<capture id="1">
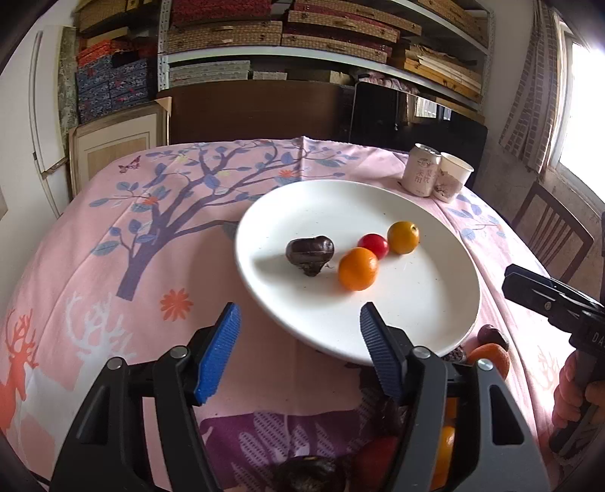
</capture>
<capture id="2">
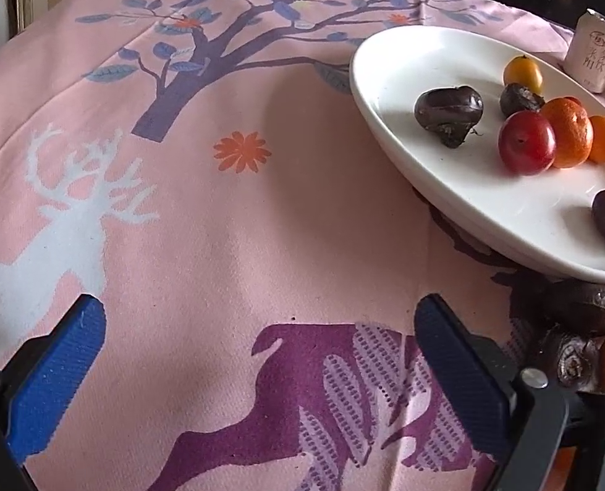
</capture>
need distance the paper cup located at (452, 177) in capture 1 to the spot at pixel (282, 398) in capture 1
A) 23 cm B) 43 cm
B
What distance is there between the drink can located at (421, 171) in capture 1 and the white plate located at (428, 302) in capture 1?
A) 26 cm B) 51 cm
A
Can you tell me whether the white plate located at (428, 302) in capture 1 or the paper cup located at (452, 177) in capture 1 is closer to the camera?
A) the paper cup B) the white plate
B
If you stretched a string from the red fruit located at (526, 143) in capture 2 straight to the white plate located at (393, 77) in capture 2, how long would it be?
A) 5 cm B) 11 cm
B
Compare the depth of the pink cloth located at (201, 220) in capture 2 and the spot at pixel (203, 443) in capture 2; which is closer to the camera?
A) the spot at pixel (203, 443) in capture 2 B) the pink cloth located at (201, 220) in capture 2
A
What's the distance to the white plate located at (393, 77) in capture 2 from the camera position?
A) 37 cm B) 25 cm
B
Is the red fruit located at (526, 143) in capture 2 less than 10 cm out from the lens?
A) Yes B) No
B
